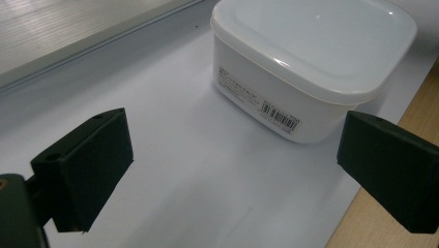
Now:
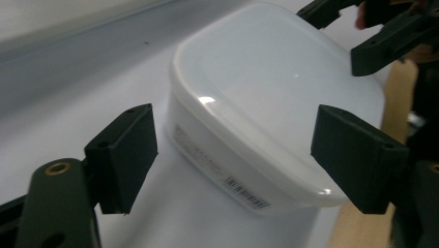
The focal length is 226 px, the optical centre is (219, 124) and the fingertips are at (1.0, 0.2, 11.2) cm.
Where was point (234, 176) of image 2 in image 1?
[267, 99]
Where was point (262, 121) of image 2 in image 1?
[287, 46]
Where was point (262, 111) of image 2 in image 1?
[287, 40]
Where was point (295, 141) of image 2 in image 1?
[320, 60]
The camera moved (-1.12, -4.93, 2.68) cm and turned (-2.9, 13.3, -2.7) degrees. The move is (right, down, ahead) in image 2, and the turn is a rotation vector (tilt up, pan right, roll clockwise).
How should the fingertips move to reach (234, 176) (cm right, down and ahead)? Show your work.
Same point in image 1: (267, 99)
Lens distortion: small
With the camera's turn undone = (267, 99) rotated by (2.9, -13.3, 2.7) degrees = (215, 89)
Shift in y = 89 - 176 = -87 px
Pixels from centre = 89 - 124 = -35 px
Depth = (focal length · move down - pixels from centre · move ahead) / shift = (226 · (-4.93) - (-35) · 2.68) / (-87) = (-1114.18 - (-93.8)) / (-87) = -1020.38 / (-87) = 11.7 cm
Right of the camera = (x - centre x) · depth / focal length = (234 - 219) · 11.7 / 226 = 0.8 cm
Down from the camera = (y - centre y) · depth / focal length = (176 - 124) · 11.7 / 226 = 2.7 cm
From the fingertips = (right, down, depth) - fingertips = (0.8, 2.7, 11.7) - (1.0, 0.2, 11.2) = (-0.2, 2.5, 0.5) cm
Between the fingers? no
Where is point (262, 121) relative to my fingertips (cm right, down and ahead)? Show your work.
Same point in image 1: (287, 46)
Lens distortion: small
With the camera's turn undone = (287, 46) rotated by (2.9, -13.3, 2.7) degrees = (237, 39)
Shift in y = 39 - 121 = -82 px
Pixels from centre = 39 - 124 = -85 px
Depth = (focal length · move down - pixels from centre · move ahead) / shift = (226 · (-4.93) - (-85) · 2.68) / (-82) = (-1114.18 - (-227.8)) / (-82) = -886.38 / (-82) = 10.8 cm
Right of the camera = (x - centre x) · depth / focal length = (262 - 219) · 10.8 / 226 = 2.1 cm
Down from the camera = (y - centre y) · depth / focal length = (121 - 124) · 10.8 / 226 = -0.1 cm
From the fingertips = (right, down, depth) - fingertips = (2.1, -0.1, 10.8) - (1.0, 0.2, 11.2) = (1.1, -0.3, -0.4) cm
Between the fingers? yes
